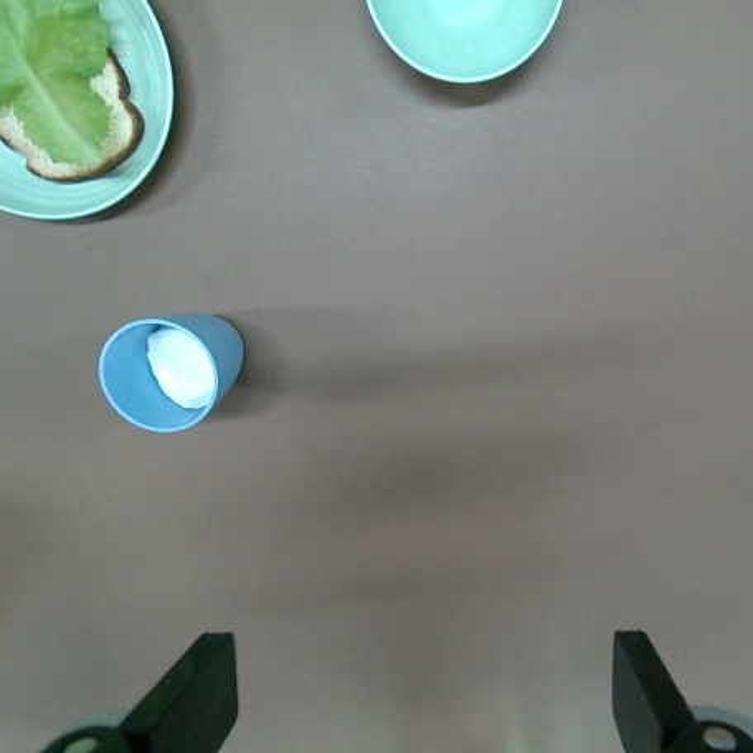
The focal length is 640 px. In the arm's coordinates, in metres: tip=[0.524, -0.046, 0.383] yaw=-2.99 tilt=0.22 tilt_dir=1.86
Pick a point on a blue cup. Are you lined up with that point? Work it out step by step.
Blue cup: pixel (134, 392)
Where the gripper would land: (440, 339)
Error right in the image ≈ -0.220 m
Error up in the image ≈ -0.016 m
Image right, in the arm's axes = (cos(yaw), sin(yaw)) = (cos(-2.99), sin(-2.99)) = (-0.989, -0.151)
Image up, in the arm's axes = (-sin(yaw), cos(yaw)) = (0.151, -0.989)
Move = error right × image right + error up × image up = -0.220 × (-0.989, -0.151) + (-0.016) × (0.151, -0.989) = (0.215, 0.049) m
New position = tip + move = (0.524, -0.046) + (0.215, 0.049) = (0.739, 0.003) m
Length of the move = √(0.215² + 0.049²) = 0.221 m
Lined up (within 0.02 m)? 0.221 ≥ 0.02, so no
